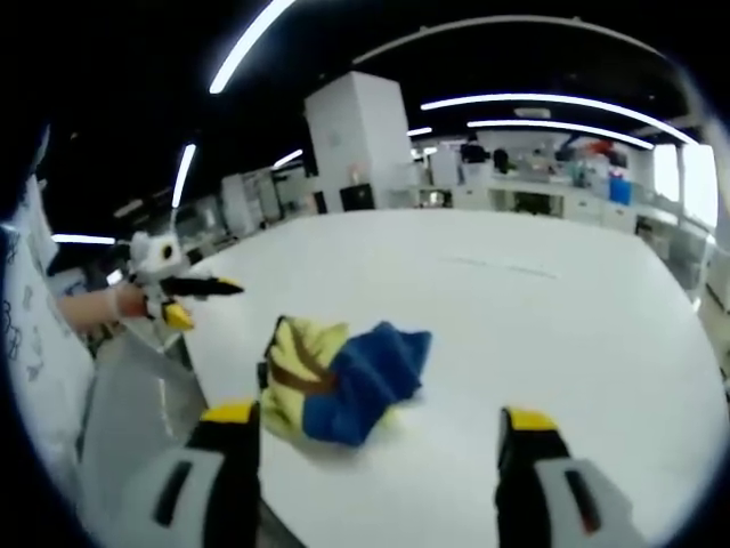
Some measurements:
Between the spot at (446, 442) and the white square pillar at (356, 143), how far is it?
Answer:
I'd say 314.7 centimetres.
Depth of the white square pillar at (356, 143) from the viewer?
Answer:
Its depth is about 256.3 centimetres.
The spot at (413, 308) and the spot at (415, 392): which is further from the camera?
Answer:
It would be the spot at (413, 308).
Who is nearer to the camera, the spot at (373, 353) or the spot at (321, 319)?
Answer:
The spot at (373, 353) is nearer the lens.
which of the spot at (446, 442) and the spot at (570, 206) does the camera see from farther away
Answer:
The spot at (570, 206) is deeper.
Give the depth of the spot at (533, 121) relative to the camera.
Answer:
Around 386.1 centimetres.
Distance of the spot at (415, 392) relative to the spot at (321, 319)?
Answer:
23.7 centimetres
